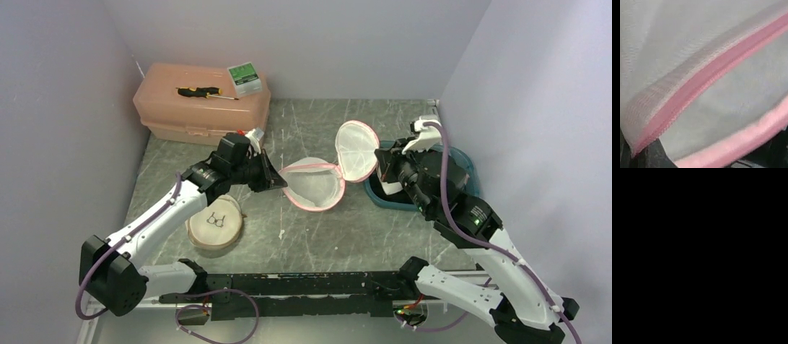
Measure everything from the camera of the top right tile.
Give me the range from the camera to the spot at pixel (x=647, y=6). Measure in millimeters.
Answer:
The spot at pixel (x=647, y=6) lies at roughly 151 millimeters from the camera.
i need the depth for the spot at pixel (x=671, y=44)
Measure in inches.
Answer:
The spot at pixel (x=671, y=44) has a depth from the camera of 5.6 inches.
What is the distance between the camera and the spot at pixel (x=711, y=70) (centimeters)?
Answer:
Looking through the camera, the spot at pixel (x=711, y=70) is about 13.2 centimeters away.
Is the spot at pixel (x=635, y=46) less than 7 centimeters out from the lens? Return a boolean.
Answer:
False
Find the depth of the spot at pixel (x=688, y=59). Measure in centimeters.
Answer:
From the lens, the spot at pixel (x=688, y=59) is about 13.4 centimeters away.
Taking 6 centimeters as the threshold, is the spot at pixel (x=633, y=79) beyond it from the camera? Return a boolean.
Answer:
True
